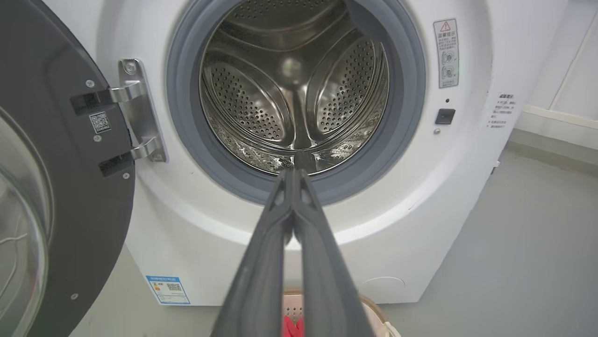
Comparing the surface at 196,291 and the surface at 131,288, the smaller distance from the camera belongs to the surface at 196,291.
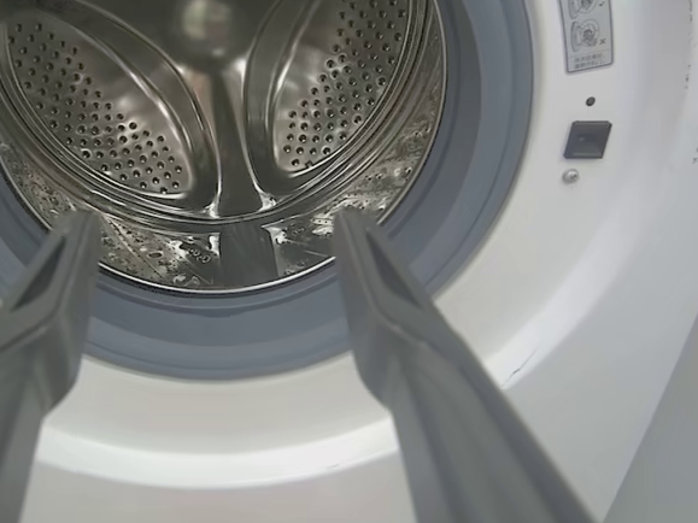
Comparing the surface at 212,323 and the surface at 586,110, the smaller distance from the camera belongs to the surface at 586,110.
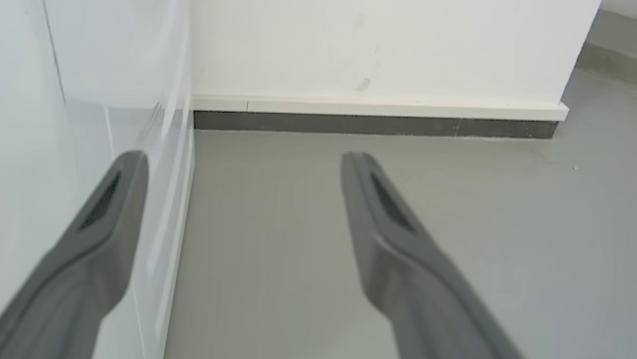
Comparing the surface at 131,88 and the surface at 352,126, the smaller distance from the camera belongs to the surface at 131,88.
